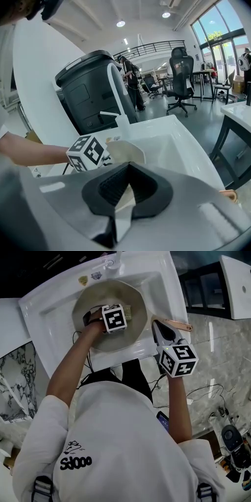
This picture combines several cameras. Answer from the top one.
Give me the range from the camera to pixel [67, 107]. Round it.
Approximately 56cm
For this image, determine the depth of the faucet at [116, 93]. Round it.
Approximately 27cm
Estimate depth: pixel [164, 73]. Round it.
Approximately 414cm
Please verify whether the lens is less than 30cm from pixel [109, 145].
No
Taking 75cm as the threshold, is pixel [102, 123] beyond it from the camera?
No
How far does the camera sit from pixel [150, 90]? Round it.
Approximately 295cm
